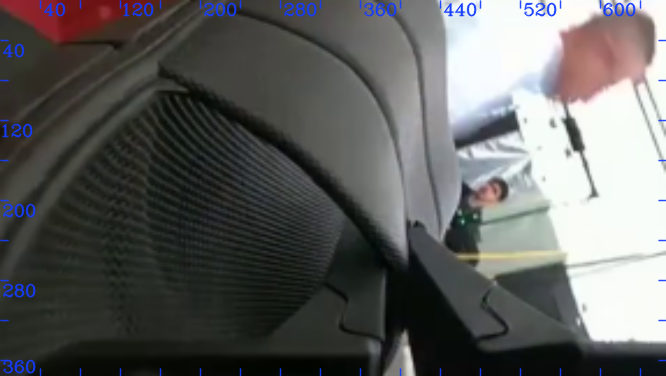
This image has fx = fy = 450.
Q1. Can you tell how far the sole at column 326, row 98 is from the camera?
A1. Looks like 0.092 m.

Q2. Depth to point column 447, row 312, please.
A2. Estimated at 0.067 m.

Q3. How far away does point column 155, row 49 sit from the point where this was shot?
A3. It's 0.088 m away.

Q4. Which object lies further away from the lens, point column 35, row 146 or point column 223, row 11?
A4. Point column 223, row 11, it's more distant.

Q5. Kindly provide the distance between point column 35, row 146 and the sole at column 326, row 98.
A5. roughly 0.052 m

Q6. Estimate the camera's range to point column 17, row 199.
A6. About 0.073 m.

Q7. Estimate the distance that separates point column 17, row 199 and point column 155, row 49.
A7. Looks like 0.036 m.

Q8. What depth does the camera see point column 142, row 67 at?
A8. Somewhere near 0.085 m.

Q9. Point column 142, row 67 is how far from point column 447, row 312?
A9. My estimate is 0.070 m.

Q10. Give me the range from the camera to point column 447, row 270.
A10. I'd estimate 0.079 m.

